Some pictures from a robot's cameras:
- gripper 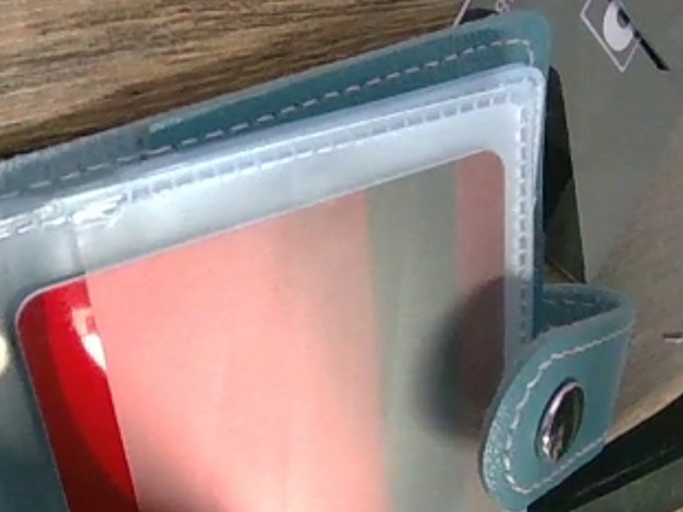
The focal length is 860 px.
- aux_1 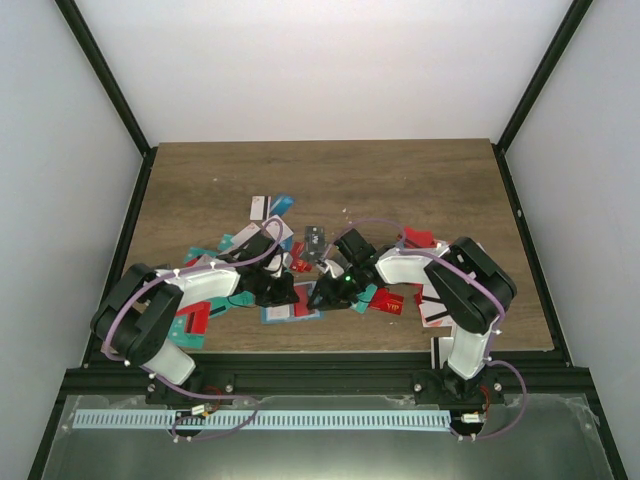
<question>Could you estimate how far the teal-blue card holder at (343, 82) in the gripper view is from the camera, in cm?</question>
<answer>9.0</answer>
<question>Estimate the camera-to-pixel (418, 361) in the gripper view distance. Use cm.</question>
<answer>9.7</answer>
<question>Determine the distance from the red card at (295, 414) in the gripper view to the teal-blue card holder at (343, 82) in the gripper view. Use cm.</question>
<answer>3.5</answer>
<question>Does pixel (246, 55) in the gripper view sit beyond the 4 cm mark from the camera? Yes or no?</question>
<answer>Yes.</answer>
